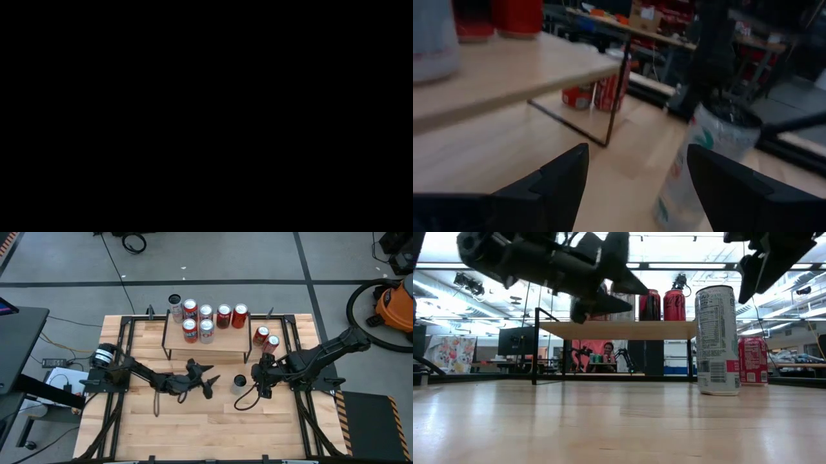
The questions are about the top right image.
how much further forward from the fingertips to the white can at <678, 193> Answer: 8.0 cm
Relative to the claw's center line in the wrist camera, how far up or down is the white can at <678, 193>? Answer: 9.2 cm down
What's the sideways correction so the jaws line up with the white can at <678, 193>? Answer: 4.9 cm to the right
